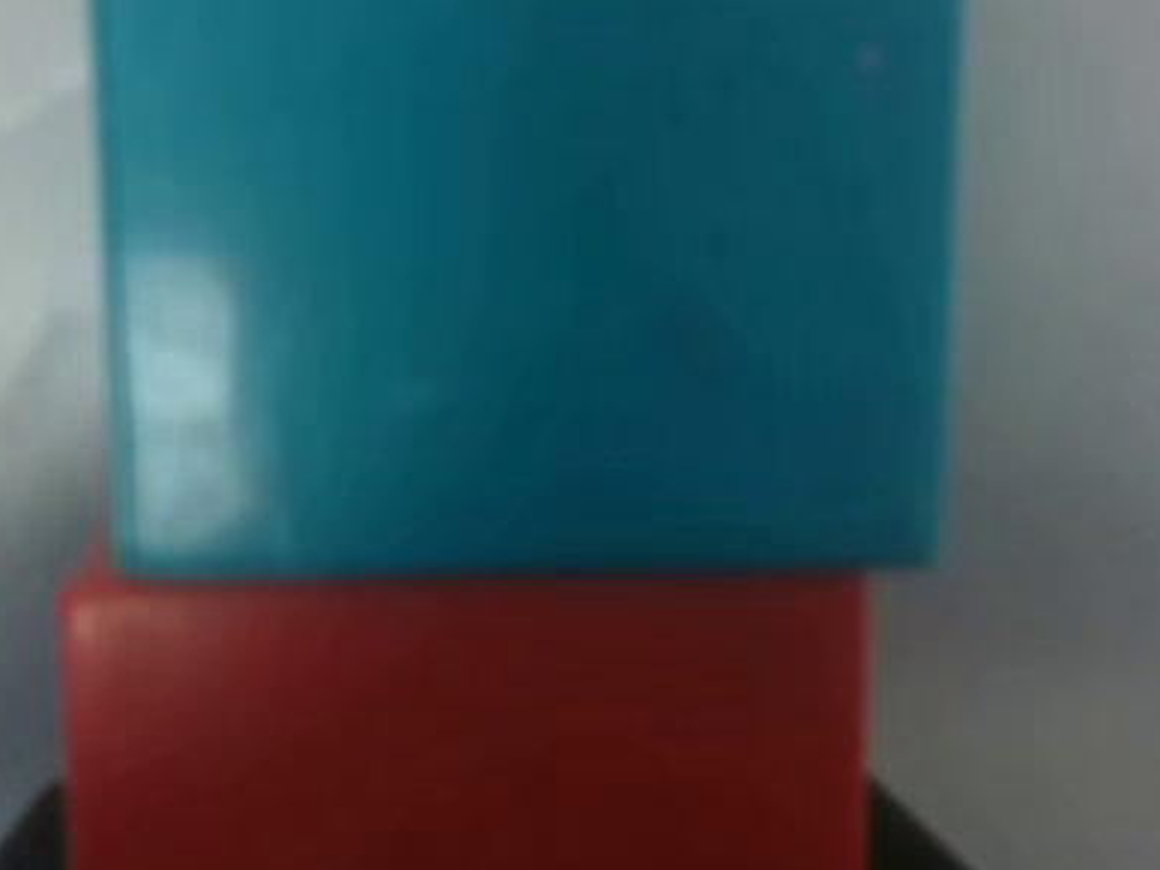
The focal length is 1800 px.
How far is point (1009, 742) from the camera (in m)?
0.121
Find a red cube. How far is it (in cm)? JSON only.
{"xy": [455, 850], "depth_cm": 9.4}
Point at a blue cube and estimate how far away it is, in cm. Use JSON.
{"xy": [527, 34], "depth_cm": 8.3}
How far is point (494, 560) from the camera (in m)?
0.090
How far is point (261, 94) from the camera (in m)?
0.085
